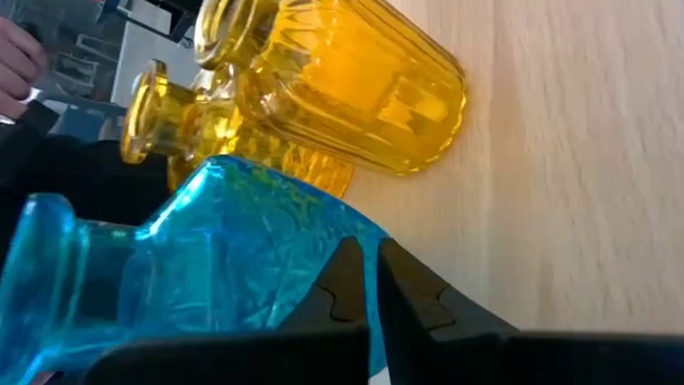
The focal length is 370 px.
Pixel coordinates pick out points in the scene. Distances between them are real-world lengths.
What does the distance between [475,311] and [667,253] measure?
0.07m

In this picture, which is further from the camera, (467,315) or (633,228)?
(633,228)

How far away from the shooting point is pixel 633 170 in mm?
110

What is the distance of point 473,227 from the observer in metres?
0.14

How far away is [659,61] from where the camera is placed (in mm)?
110

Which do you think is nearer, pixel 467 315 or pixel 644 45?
pixel 467 315

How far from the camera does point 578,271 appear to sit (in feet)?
0.38

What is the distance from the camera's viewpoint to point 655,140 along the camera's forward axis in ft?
0.35

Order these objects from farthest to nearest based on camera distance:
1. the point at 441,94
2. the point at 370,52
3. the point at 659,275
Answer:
the point at 441,94 → the point at 370,52 → the point at 659,275

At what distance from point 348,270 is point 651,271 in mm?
88

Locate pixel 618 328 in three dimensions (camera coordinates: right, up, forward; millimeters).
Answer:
(81, -40, 107)

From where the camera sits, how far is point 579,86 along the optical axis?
4.94 inches

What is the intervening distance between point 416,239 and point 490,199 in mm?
37

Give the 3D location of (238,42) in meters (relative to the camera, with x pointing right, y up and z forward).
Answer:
(-0.033, 0.048, 0.118)

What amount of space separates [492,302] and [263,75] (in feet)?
0.38

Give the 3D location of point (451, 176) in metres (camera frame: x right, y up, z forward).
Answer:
(0.046, 0.007, 0.157)

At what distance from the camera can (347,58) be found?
125mm

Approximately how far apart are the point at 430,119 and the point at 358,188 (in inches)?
2.35

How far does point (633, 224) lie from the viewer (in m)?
0.11

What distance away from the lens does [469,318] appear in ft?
0.21

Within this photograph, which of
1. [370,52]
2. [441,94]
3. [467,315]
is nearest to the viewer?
[467,315]

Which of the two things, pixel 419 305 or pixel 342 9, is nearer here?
pixel 419 305

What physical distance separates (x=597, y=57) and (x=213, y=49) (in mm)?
128
